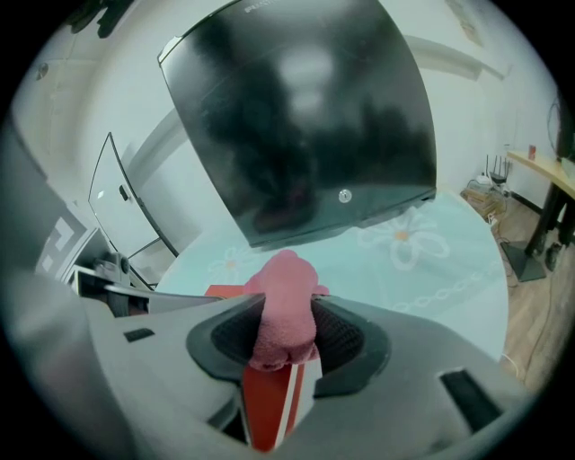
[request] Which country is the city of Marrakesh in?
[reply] Marrakesh is in Morocco.
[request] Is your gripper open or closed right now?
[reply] Partly closed, around a pink object
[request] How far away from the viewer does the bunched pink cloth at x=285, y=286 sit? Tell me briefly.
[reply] Roughly 0.099 meters.
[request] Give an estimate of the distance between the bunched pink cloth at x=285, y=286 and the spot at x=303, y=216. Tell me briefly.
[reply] Around 0.140 meters, point to point.
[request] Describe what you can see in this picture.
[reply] My gripper is holding a soft pink object above a red and white item on a pale blue-green table with a flower pattern, with a large dark screen behind it and a white-walled room around.
